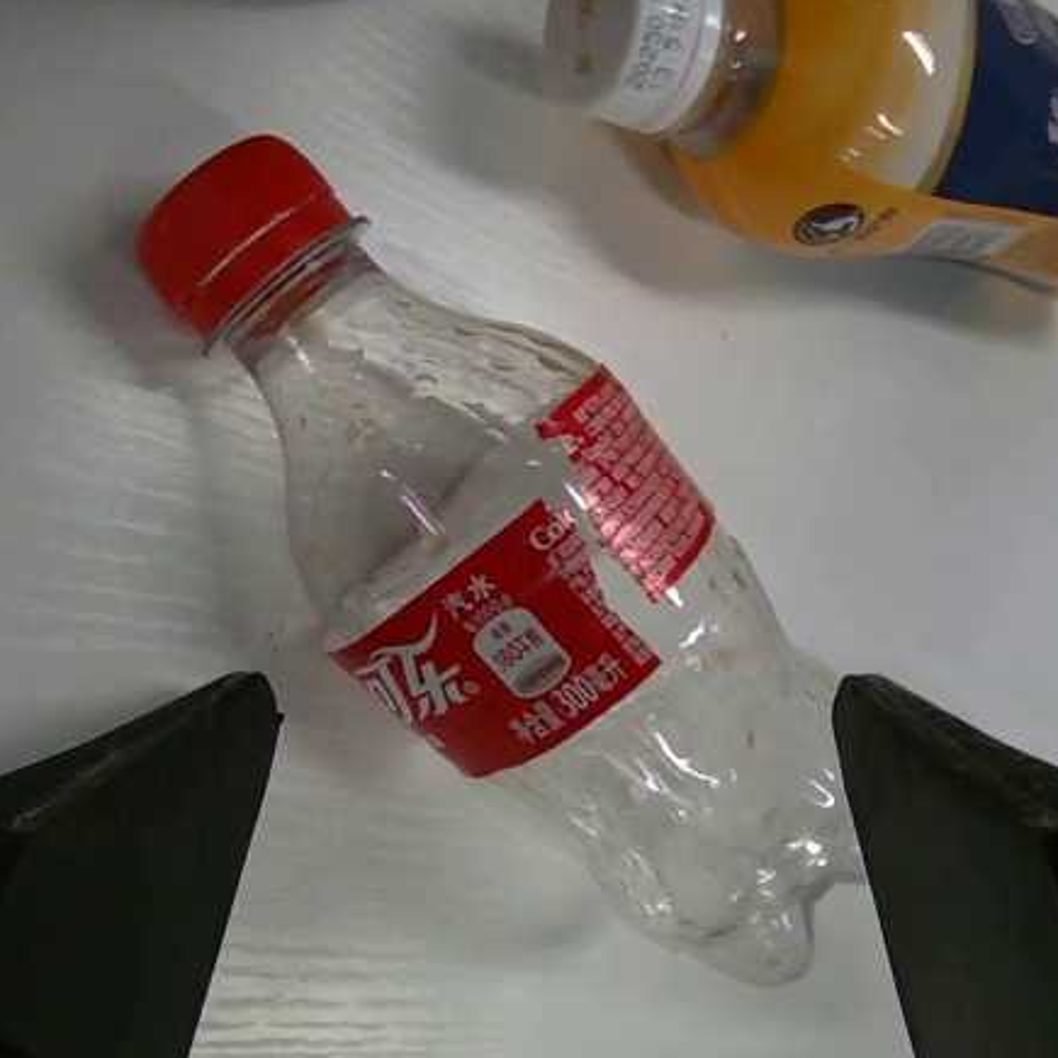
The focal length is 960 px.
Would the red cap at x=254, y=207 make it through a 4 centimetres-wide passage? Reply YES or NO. YES
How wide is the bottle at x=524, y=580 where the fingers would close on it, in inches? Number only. 2.3
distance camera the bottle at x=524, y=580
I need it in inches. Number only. 5.2
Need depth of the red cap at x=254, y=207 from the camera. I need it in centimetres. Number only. 13.0
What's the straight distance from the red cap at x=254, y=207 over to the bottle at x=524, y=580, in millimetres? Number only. 63
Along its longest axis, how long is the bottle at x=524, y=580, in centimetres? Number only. 15.1
